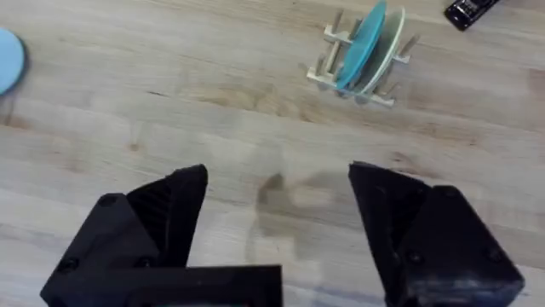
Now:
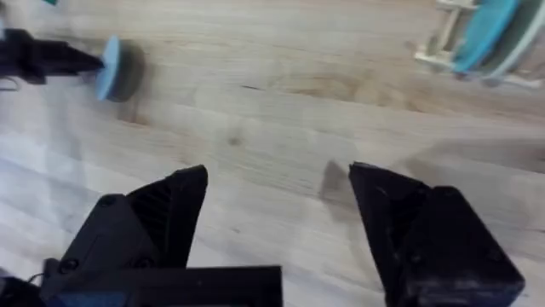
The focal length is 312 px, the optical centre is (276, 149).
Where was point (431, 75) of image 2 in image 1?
[318, 92]
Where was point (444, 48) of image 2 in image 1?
[329, 70]
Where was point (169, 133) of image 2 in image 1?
[57, 138]
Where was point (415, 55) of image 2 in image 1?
[307, 74]
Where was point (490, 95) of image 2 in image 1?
[361, 111]
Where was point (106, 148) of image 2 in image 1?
out of view
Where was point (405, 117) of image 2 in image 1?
[300, 126]
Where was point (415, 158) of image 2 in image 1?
[307, 161]
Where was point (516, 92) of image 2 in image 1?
[378, 109]
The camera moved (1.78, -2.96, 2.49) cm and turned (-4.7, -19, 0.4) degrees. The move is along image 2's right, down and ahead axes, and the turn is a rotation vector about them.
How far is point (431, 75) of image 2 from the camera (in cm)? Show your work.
In image 1: (318, 92)
Lens distortion: small
Without the rotation = (318, 92) rotated by (4.7, 19, -0.4) degrees = (434, 56)
Shift in y = 56 - 75 = -19 px
Pixels from centre = 56 - 149 = -93 px
Depth = (focal length · move down - pixels from centre · move ahead) / shift = (312 · (-2.96) - (-93) · 2.49) / (-19) = (-923.52 - (-231.57)) / (-19) = -691.95 / (-19) = 36.4 cm
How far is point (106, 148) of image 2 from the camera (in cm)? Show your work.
In image 1: out of view, so can't triangulate
Estimated depth ≈ 55.9 cm
